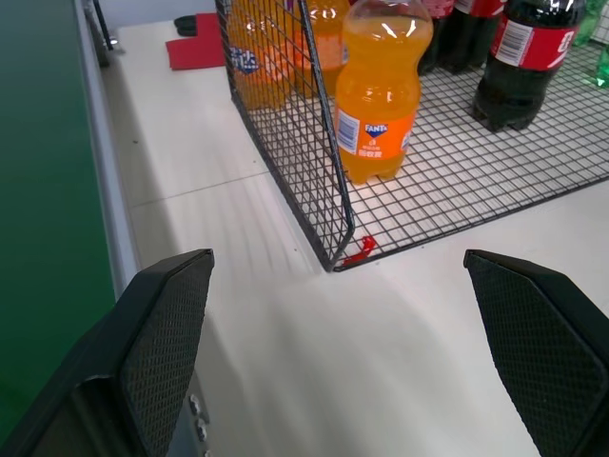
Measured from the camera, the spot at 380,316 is 23.7 centimetres away.
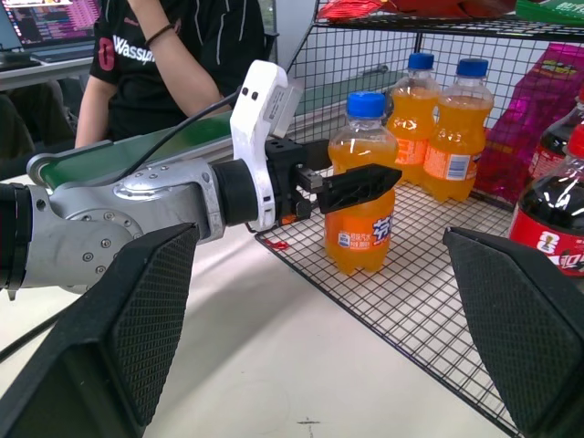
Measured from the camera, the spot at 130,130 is 89.1 centimetres away.
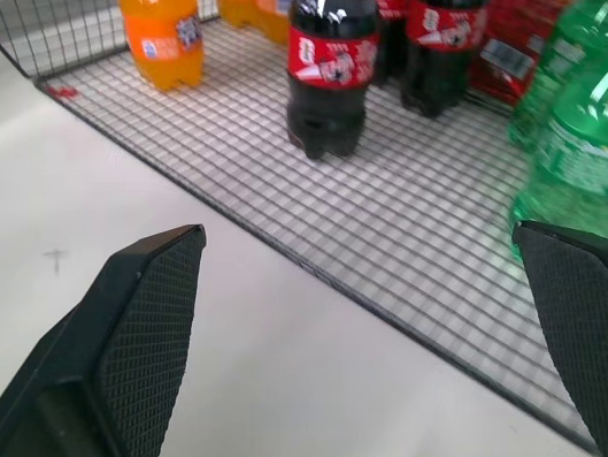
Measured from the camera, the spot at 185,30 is 36.6 centimetres away.
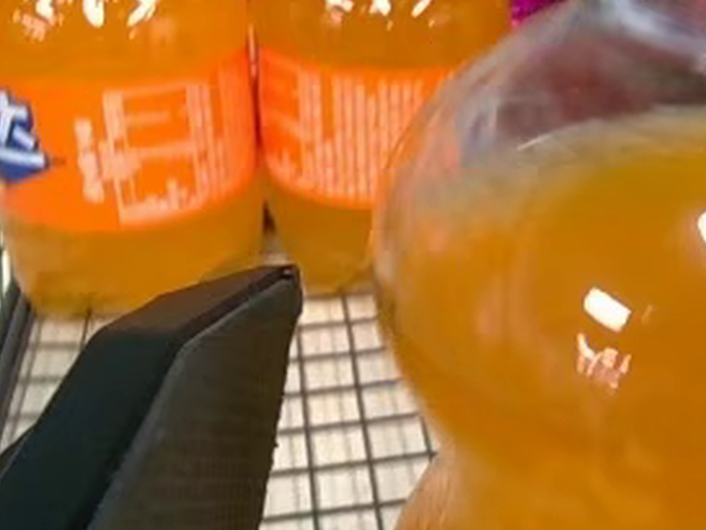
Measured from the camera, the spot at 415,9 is 23.2 centimetres away.
